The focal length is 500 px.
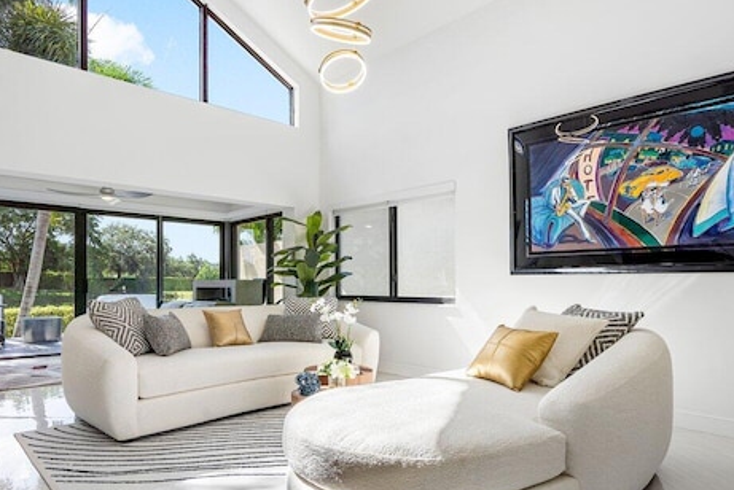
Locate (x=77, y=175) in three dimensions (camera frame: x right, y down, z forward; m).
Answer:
(-2.69, -0.64, 4.49)

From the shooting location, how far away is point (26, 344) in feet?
21.1

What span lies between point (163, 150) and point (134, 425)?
10.2 ft

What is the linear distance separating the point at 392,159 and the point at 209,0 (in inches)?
115

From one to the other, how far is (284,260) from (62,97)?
2.80m

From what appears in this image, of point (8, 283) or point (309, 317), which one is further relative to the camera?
point (8, 283)

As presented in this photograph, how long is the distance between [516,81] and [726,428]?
3.02 m

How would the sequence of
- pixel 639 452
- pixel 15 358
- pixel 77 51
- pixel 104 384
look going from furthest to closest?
pixel 15 358 → pixel 77 51 → pixel 104 384 → pixel 639 452

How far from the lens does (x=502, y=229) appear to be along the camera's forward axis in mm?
4579

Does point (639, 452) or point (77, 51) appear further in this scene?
point (77, 51)

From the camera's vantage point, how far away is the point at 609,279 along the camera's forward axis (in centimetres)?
394

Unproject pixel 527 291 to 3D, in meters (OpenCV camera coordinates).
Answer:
(1.35, 0.40, 4.37)

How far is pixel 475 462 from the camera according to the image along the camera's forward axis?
5.35 ft

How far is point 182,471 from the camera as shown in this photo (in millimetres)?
2538

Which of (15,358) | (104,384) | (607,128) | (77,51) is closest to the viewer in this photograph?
(104,384)

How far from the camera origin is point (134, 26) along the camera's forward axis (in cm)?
530

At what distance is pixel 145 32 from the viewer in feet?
17.7

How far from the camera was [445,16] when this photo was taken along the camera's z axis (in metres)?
5.02

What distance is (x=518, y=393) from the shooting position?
2.60 m

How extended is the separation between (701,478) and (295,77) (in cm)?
571

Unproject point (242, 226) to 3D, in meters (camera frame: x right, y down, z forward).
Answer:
(-2.03, -0.29, 8.05)

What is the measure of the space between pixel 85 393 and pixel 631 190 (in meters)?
4.03

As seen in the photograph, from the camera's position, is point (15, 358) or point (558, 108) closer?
point (558, 108)
